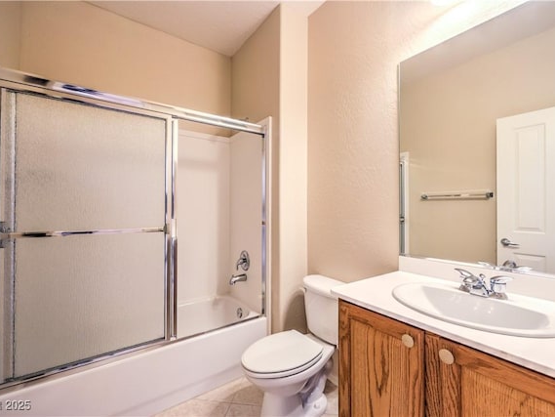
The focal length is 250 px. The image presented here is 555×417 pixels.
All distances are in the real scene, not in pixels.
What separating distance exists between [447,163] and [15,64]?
260 centimetres

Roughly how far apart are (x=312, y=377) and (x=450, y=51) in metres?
1.85

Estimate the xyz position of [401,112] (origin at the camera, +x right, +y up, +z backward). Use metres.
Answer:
(0.66, 0.51, -1.29)

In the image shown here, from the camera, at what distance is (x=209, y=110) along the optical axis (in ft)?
7.86

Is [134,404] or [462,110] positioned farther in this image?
[134,404]

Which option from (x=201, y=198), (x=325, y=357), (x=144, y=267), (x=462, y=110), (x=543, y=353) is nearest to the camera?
(x=543, y=353)

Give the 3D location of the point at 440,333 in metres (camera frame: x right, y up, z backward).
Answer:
(0.47, -0.36, -0.69)

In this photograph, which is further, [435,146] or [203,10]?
[203,10]

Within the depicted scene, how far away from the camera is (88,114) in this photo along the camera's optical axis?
146 centimetres

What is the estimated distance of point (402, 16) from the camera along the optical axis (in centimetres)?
129

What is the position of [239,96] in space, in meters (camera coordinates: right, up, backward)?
(-0.35, 1.05, -2.34)

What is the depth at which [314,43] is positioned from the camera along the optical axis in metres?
1.84

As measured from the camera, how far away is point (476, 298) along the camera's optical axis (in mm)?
897

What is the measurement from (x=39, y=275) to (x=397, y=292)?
176 cm

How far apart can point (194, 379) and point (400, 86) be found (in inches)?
82.2

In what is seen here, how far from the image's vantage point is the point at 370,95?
4.75ft

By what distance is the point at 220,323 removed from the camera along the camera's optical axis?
2245mm

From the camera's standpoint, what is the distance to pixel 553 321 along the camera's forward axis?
0.68 metres

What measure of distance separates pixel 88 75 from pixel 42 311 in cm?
161

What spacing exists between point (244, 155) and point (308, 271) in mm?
1126

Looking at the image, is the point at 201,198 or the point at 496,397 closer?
the point at 496,397

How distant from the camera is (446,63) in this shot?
1.14 metres

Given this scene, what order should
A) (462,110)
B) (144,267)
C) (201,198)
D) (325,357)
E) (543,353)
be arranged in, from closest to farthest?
(543,353) → (462,110) → (325,357) → (144,267) → (201,198)
